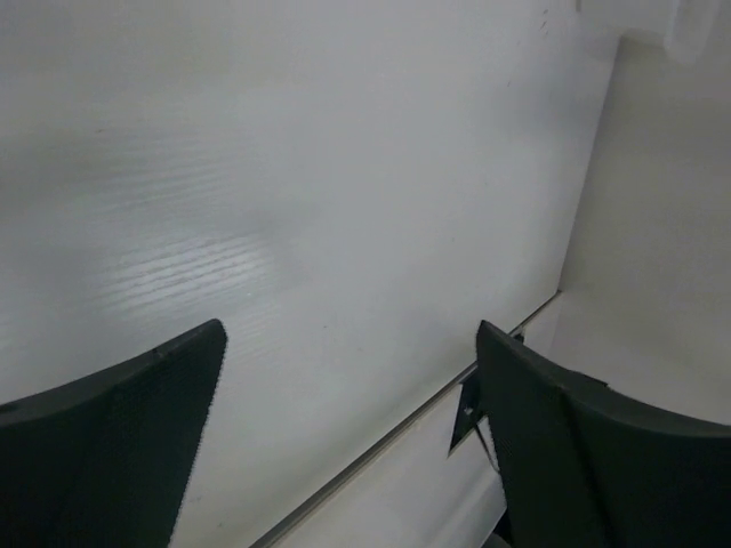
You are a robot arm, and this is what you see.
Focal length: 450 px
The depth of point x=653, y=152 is 0.69 m.
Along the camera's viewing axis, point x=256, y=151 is 0.24 m out.
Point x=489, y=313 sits 0.58 m from the camera.
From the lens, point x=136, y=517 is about 0.10 m away.
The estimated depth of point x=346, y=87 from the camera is 0.27 m.
